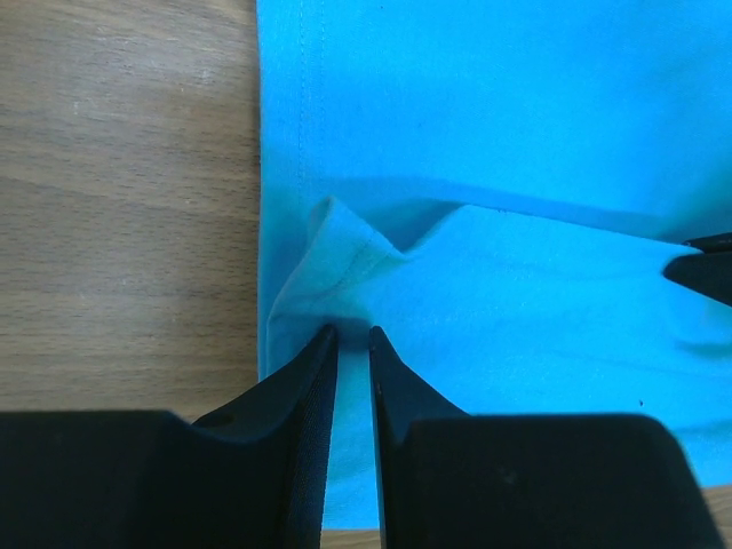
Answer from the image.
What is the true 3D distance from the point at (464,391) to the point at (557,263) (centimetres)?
5.8

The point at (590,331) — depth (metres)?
0.176

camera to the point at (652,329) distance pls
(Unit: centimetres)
18.3

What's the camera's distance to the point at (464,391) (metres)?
0.170

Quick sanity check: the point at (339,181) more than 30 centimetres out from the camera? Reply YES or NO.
NO.

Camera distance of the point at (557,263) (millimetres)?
161

